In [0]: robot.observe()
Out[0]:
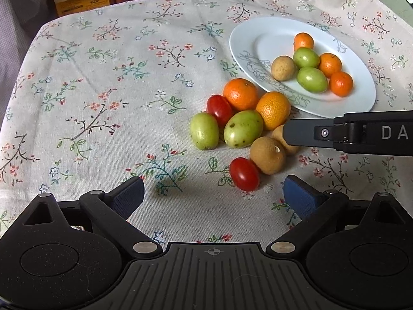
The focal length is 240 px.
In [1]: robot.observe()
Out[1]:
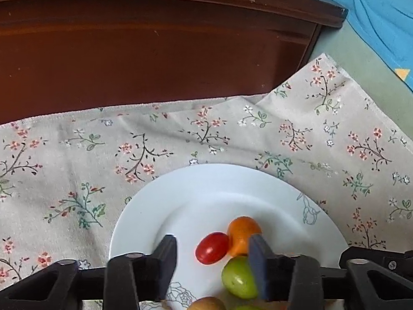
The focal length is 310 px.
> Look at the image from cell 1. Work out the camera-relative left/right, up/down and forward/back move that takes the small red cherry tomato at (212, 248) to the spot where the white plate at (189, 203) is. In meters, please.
left: 0.020, up: 0.029 and forward: 0.039
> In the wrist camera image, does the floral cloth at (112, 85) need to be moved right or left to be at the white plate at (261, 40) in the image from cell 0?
right
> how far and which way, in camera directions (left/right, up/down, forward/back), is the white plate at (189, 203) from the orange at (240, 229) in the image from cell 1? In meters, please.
left: 0.040, up: 0.015 and forward: 0.036
